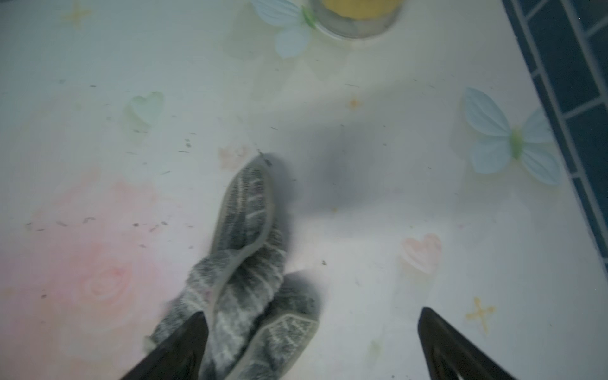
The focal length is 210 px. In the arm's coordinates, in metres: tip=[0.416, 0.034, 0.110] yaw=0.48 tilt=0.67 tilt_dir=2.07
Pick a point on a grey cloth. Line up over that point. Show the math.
Grey cloth: at (262, 323)
Spot straight below the gripper: (306, 278)
Error right in the image ≈ -0.032 m
Error up in the image ≈ -0.025 m
Image right, in the arm's axes = (cos(yaw), sin(yaw)) = (cos(0.48), sin(0.48)) = (0.887, 0.462)
Image up, in the arm's axes = (-sin(yaw), cos(yaw)) = (-0.462, 0.887)
Move = error right × image right + error up × image up = -0.032 × (0.887, 0.462) + (-0.025) × (-0.462, 0.887) = (-0.017, -0.037) m
New position = tip + move = (0.416, 0.034) + (-0.017, -0.037) = (0.399, -0.003) m
Distance to move = √((-0.017)² + (-0.037)²) = 0.041 m
Already lined up (within 0.02 m)? 0.041 ≥ 0.02, so no
